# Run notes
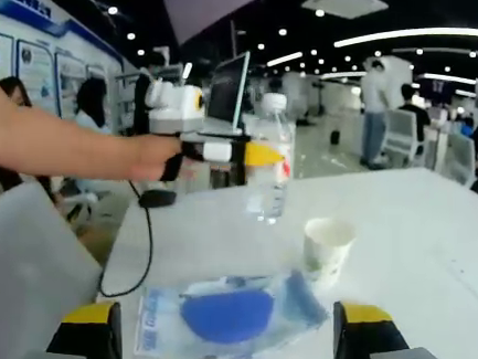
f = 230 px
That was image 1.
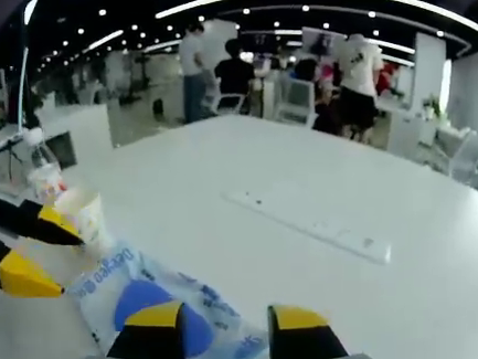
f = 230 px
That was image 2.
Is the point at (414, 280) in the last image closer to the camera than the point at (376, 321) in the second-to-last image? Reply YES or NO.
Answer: NO.
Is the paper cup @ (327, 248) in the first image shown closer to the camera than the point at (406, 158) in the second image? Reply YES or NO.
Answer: YES.
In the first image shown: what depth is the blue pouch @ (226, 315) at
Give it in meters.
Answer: Approximately 0.239 m.
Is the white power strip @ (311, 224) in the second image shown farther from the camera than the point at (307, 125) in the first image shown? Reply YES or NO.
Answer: NO.
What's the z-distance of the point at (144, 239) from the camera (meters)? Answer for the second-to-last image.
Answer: Approximately 0.413 m.
